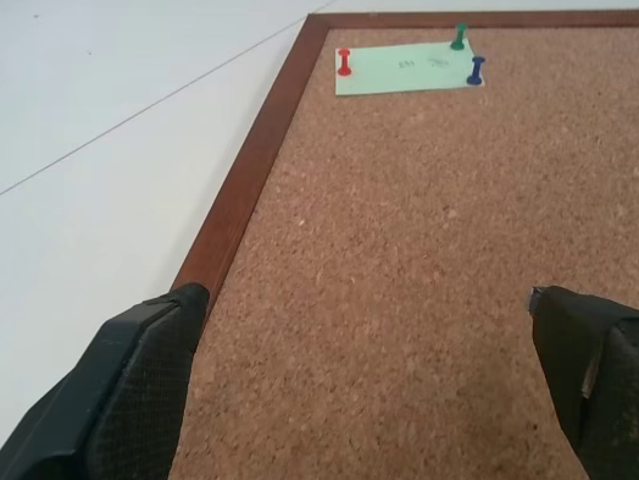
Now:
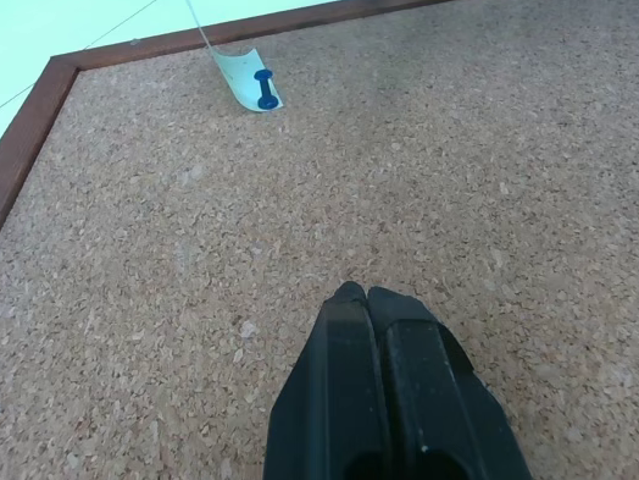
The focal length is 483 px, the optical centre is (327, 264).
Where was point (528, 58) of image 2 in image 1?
out of view
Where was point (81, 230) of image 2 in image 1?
[342, 137]
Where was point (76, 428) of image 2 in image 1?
[348, 240]
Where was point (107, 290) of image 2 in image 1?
[363, 175]
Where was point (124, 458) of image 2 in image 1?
[378, 259]
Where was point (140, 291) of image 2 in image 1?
[384, 180]
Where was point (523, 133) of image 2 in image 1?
out of view
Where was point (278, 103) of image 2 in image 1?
[481, 82]
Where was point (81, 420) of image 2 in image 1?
[351, 237]
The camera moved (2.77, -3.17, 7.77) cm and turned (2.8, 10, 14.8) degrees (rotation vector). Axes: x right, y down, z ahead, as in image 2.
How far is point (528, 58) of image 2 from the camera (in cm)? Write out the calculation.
Match in image 1: out of view, so can't triangulate
Estimated depth ≈ 16.8 cm
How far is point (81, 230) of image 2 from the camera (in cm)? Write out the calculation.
Match in image 1: (342, 137)
Lens distortion: small
Without the rotation = (342, 137) rotated by (-2.8, -10, -14.8) degrees = (228, 171)
Parallax in x = 228 - 81 = 147 px
Pixels from centre = 228 - 327 = -99 px
Depth = (focal length * move right - pixels from centre * move ahead) / parallax = (483 * 2.77 - (-99) * 7.77) / 147 = (1337.91 - (-769.23)) / 147 = 2107.14 / 147 = 14.3 cm
